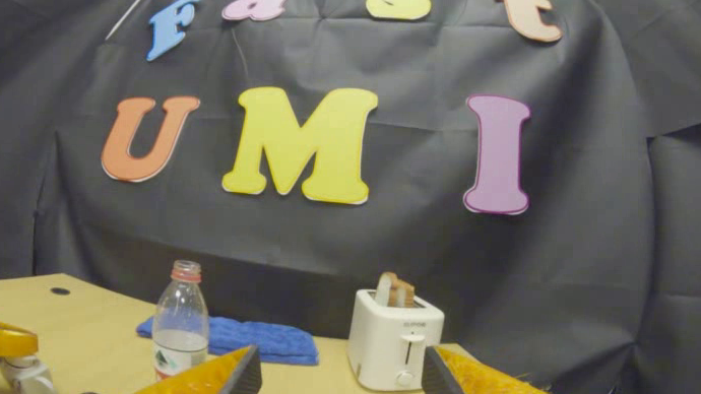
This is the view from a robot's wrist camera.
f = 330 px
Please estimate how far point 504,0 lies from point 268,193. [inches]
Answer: Estimated: 36.6 in.
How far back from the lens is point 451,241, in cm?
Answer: Point 451,241 sits about 67.2 cm away.
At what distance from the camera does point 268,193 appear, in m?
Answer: Somewhere near 0.757 m.
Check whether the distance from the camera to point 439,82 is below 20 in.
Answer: no
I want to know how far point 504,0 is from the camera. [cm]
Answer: About 72.2 cm.
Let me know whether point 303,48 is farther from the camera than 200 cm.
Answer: no
